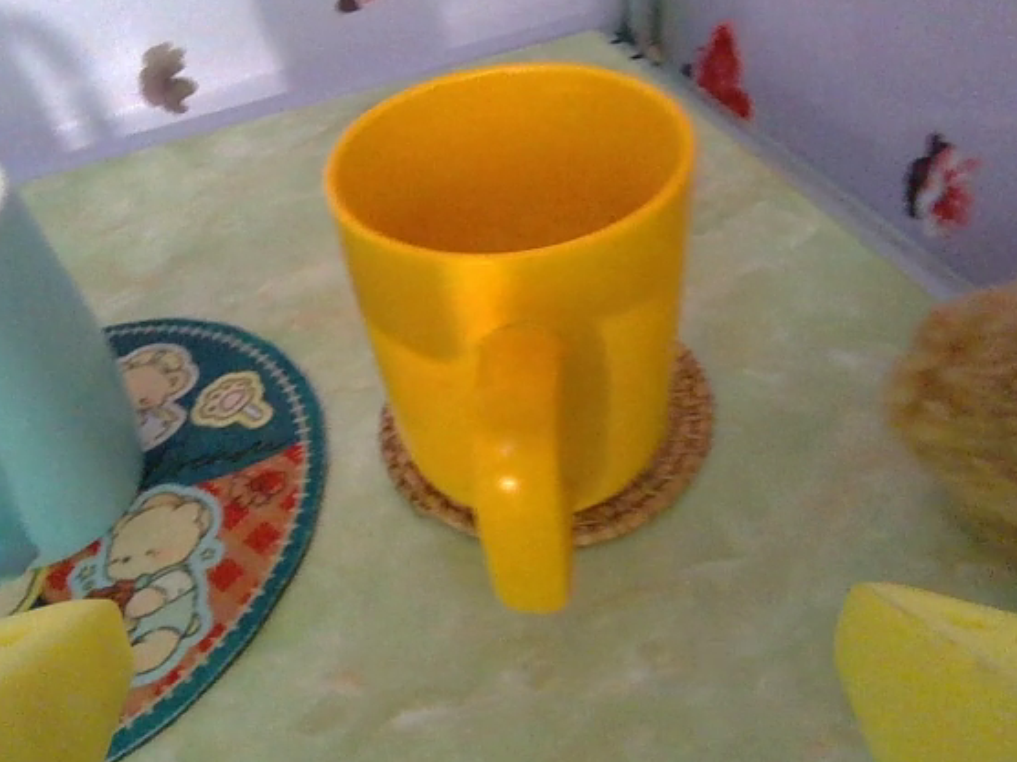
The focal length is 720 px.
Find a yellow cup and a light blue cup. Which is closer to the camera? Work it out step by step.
Yellow cup: at (509, 201), depth ≈ 19.9 cm
Light blue cup: at (10, 452), depth ≈ 17.9 cm
Comparison: 17.9 < 19.9
Closer to the camera: light blue cup
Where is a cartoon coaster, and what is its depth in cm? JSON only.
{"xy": [196, 565], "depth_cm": 21.0}
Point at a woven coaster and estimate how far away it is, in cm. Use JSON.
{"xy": [675, 465], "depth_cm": 21.1}
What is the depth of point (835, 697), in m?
0.165
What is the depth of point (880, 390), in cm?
22.5
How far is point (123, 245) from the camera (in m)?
0.347
